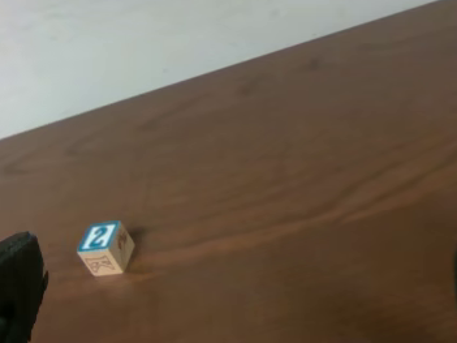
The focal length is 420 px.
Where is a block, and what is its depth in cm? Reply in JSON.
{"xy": [106, 247], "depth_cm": 32.7}
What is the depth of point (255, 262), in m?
0.310
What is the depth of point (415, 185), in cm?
32.6
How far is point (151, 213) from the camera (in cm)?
39.4
